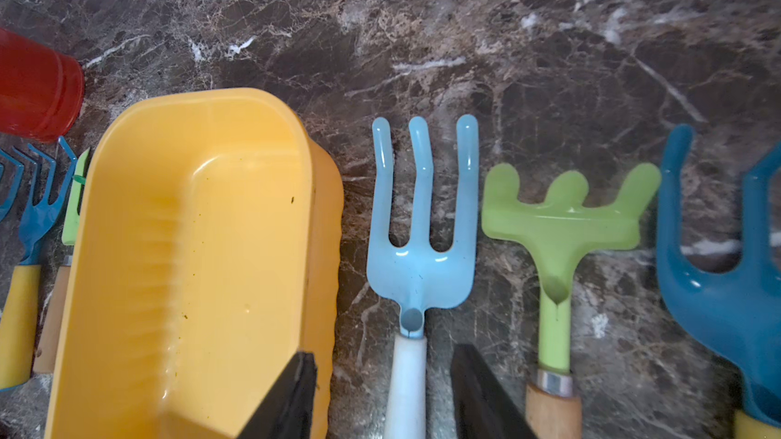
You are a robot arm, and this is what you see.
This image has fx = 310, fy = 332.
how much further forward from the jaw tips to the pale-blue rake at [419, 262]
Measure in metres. 0.082 m
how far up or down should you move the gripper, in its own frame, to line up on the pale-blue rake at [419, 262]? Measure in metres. Down 0.026 m
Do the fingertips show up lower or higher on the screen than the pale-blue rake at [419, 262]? Lower
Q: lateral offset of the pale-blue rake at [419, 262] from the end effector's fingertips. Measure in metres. Right 0.025 m
